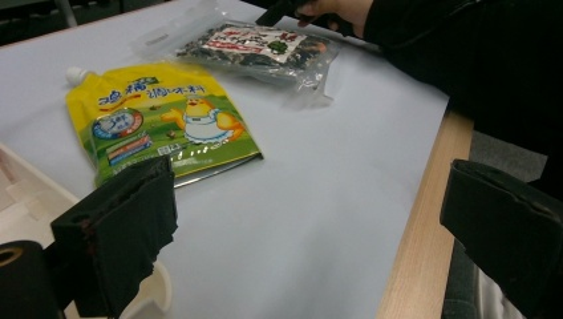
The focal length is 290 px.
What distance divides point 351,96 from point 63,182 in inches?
12.19

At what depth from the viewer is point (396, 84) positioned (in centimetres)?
39.6

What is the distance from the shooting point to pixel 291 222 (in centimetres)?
22.5

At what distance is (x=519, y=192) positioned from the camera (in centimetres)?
6.7

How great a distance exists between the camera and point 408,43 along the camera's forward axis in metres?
0.39

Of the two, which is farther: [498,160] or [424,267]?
[498,160]

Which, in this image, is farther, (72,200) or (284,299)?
(284,299)

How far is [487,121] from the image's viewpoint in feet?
1.25

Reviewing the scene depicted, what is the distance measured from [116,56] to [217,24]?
155 mm

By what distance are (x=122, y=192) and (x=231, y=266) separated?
0.14 m

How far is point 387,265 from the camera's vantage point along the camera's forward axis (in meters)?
0.21

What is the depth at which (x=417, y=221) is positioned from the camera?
0.27 m

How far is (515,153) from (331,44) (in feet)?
4.50

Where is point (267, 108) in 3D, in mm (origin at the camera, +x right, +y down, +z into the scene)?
(-16, -58, 325)

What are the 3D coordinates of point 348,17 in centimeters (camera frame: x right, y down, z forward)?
(9.7, -20.6, 41.6)

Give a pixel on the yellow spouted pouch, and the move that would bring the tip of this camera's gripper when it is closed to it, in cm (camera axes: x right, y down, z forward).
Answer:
[162, 120], offset (-11.6, -4.3, 14.4)

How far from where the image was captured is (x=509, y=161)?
1.27 meters
